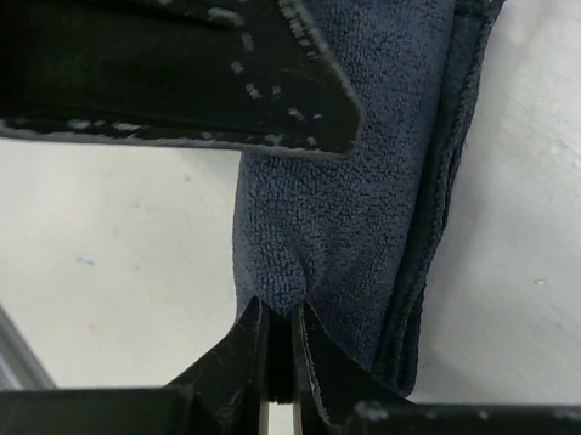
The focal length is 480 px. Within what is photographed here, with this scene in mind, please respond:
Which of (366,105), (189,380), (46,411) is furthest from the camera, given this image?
(366,105)

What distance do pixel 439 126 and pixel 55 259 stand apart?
9.11 inches

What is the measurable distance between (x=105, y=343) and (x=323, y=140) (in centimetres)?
20.9

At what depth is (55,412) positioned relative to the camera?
0.105ft

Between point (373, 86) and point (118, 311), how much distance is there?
0.185 metres

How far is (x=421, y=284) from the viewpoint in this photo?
161mm

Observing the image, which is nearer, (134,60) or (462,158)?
(134,60)

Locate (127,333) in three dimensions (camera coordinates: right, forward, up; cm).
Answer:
(-8.7, 24.9, -6.2)

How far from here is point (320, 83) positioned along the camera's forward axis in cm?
9.9

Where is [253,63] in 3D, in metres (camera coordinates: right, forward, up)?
(-0.007, 0.093, 0.029)

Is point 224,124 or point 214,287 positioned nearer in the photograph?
point 224,124

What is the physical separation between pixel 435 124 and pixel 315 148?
0.071m

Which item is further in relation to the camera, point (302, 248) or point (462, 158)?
point (462, 158)

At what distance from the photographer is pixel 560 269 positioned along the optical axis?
0.146m

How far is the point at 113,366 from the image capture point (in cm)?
25.5

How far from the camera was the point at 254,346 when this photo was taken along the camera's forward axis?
100mm

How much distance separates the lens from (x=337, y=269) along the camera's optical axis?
0.144 meters

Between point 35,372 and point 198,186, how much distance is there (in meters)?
0.181

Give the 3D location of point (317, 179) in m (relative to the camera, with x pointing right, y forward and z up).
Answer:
(0.008, 0.137, 0.011)

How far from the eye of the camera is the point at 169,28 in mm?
86

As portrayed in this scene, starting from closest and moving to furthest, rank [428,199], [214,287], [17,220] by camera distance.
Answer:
[428,199], [214,287], [17,220]

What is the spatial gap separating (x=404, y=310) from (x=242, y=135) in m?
0.094

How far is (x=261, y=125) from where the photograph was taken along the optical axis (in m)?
0.097
